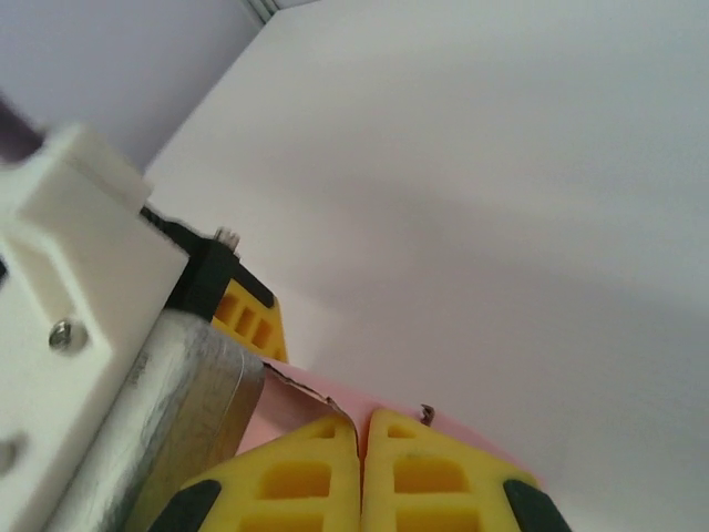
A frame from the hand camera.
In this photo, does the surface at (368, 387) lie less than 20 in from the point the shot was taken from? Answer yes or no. Yes.
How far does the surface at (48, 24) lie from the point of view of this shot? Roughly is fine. 56 cm.
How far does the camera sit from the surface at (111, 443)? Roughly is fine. 7 cm.
